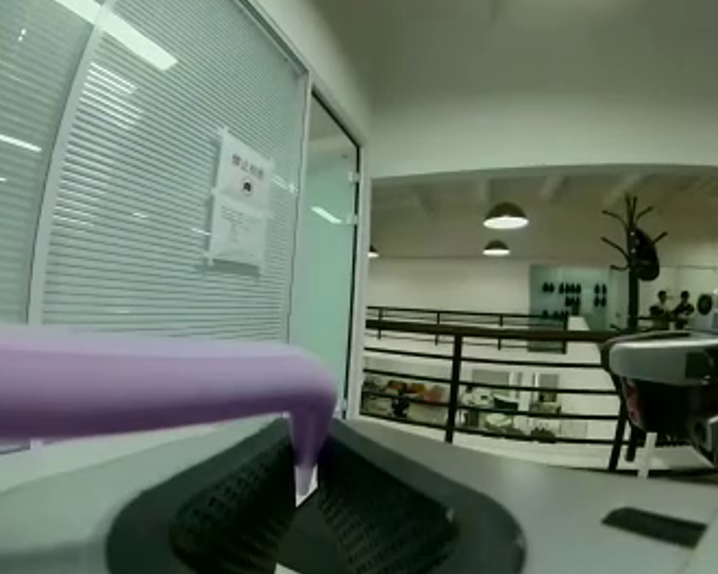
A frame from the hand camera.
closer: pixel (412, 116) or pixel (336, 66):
Pixel (336, 66).
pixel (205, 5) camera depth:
0.87 m.
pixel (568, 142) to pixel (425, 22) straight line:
1.54 m.
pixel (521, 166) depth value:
2.24 m.
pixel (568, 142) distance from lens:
2.13 m.
